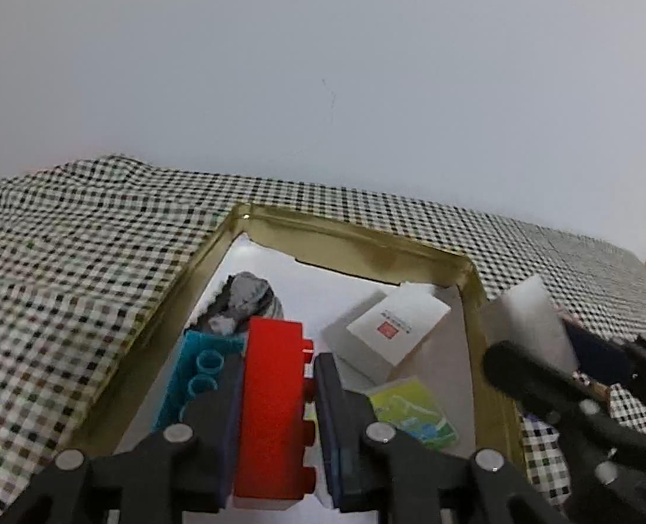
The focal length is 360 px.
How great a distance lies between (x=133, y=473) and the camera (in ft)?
0.19

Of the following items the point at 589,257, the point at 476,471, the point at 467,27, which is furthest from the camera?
the point at 589,257

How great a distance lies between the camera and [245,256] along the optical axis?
0.27 meters

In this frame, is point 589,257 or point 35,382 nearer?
point 35,382

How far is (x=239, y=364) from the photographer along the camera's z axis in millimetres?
107

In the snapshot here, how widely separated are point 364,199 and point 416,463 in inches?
15.53

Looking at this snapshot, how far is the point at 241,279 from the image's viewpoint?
0.22 meters

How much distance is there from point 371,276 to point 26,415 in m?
0.26

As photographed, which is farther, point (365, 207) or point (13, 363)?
point (365, 207)

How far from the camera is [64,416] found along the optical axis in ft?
0.48

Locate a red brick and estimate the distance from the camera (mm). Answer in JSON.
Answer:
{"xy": [269, 413], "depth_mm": 101}

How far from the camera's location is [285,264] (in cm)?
28.2

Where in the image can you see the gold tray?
(472,318)

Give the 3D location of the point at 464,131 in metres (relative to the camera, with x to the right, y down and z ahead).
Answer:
(0.192, -0.172, 0.432)

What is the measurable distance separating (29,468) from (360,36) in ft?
1.58

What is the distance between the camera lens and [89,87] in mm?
357

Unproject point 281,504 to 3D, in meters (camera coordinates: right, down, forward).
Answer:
(-0.010, 0.072, 0.089)

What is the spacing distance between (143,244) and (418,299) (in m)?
0.23

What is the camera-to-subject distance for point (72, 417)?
0.483 feet
